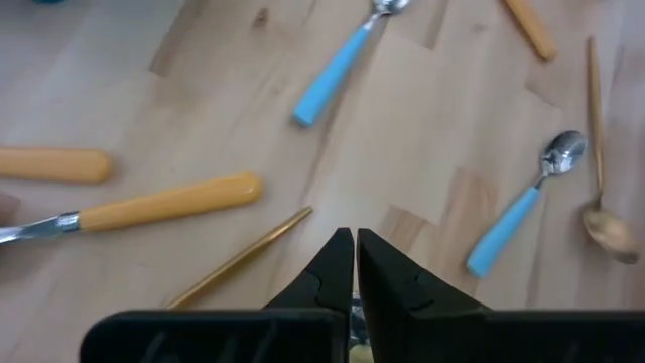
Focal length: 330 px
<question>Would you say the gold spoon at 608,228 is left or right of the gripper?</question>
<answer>right</answer>
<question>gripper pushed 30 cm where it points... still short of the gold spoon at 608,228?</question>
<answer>no</answer>
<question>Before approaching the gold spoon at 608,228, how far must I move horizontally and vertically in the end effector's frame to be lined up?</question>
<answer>right by 20.7 cm; down by 6.1 cm</answer>
